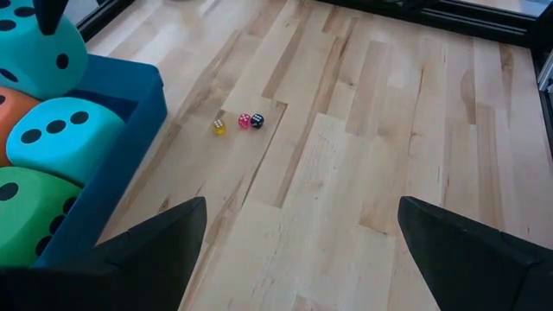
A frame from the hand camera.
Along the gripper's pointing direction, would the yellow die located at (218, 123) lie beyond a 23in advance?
no
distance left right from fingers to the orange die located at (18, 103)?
About 11.1in left.
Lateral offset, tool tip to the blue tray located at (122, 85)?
For the blue tray: 8.8in left.
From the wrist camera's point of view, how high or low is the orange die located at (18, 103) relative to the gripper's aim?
Jog 0.4in up.
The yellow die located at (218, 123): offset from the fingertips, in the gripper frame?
Move the gripper 3.7in left, 1.2in down and 10.7in forward.
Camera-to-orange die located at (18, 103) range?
It's 11.3in away.
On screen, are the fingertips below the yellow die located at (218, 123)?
Yes.
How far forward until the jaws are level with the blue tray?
11.3in ahead.
